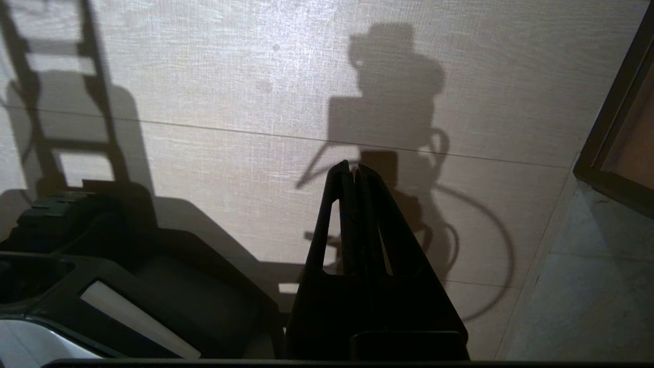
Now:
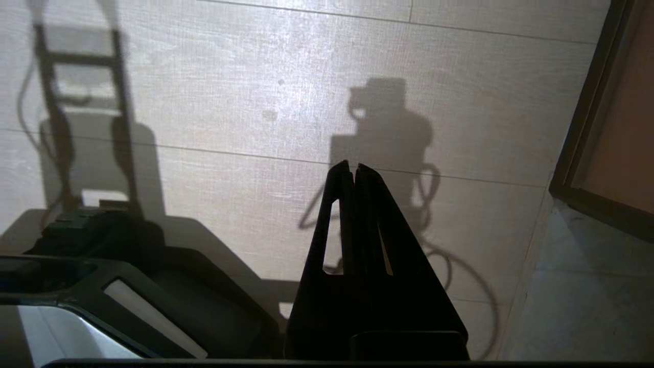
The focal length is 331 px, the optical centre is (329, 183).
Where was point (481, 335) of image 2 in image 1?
[486, 316]
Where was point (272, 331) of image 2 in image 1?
[270, 312]
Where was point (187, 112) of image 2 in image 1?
[171, 82]
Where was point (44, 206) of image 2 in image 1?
[23, 186]
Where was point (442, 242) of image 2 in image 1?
[452, 225]
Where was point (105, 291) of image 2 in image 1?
[82, 297]
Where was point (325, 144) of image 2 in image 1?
[326, 119]
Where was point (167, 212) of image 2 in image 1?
[157, 193]
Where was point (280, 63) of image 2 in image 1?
[274, 24]
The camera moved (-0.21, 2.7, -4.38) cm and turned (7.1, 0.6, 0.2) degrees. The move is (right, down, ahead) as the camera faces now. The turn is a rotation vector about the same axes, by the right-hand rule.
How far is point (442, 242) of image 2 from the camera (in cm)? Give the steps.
Match in image 1: (452, 225)
Lens distortion: small
Without the rotation = (452, 225) rotated by (-7.1, -0.6, -0.2) degrees = (451, 267)
Parallax in y = 267 - 242 = 25 px
Pixels from centre = 267 - 183 = 84 px
Depth = (focal length * move down - pixels from centre * move ahead) / parallax = (331 * 2.7 - 84 * (-4.38)) / 25 = (893.7 - (-367.92)) / 25 = 1261.62 / 25 = 50.5 cm
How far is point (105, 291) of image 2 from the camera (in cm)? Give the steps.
Match in image 1: (82, 297)
Lens distortion: small
Without the rotation = (82, 297) rotated by (-7.1, -0.6, -0.2) degrees = (64, 347)
Parallax in y = 347 - 291 = 56 px
Pixels from centre = 347 - 183 = 164 px
Depth = (focal length * move down - pixels from centre * move ahead) / parallax = (331 * 2.7 - 164 * (-4.38)) / 56 = (893.7 - (-718.32)) / 56 = 1612.02 / 56 = 28.8 cm
